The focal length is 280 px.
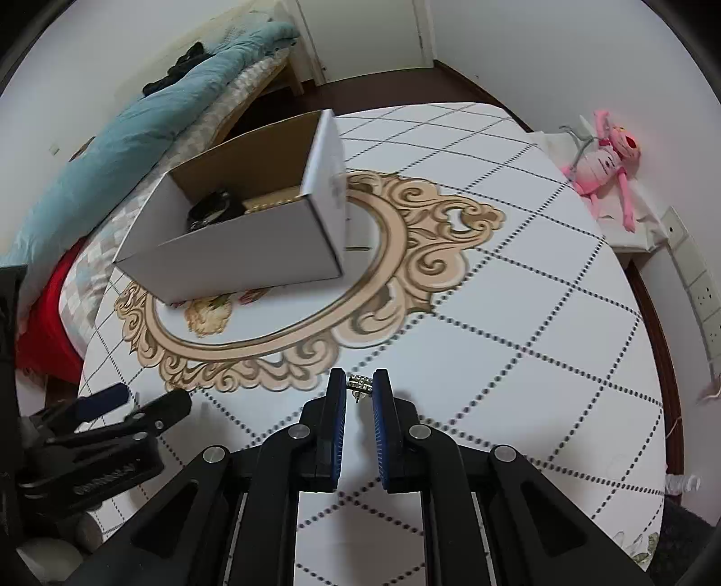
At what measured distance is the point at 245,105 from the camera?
29.85 inches

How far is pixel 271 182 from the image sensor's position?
0.238 meters

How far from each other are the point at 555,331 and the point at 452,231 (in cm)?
9.8

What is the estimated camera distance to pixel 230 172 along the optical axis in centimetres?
22.3

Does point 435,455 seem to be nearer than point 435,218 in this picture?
Yes

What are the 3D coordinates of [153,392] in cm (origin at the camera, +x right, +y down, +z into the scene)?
(-16.8, 7.0, 17.5)

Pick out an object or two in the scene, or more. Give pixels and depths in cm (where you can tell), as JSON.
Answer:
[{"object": "small gem-set earring", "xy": [359, 383], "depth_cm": 13.6}, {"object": "round table", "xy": [518, 316], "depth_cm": 14.6}, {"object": "pink plush toy", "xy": [604, 158]}]

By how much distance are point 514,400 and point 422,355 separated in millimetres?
58

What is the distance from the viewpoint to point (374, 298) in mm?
173

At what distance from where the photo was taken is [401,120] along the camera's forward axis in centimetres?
27.7

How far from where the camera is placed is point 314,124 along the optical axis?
0.622 feet

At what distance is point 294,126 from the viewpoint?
0.190m

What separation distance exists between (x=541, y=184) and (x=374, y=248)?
0.165 meters

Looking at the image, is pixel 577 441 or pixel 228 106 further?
pixel 228 106

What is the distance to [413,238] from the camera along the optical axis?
188mm

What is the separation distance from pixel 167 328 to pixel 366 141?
0.888ft

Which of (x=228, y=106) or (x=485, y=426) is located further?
(x=228, y=106)

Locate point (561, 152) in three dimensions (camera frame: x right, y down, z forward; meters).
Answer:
(0.552, -0.420, 0.517)
